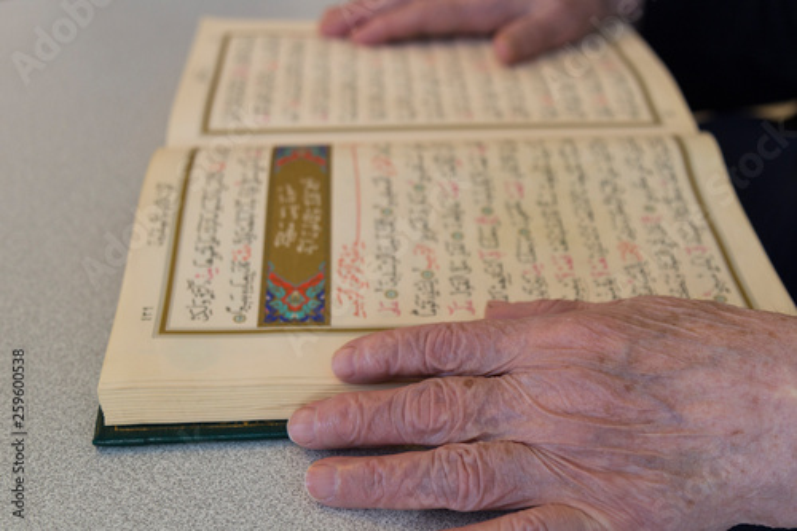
- camera range to the open book at 400,206 (centimetres): 50
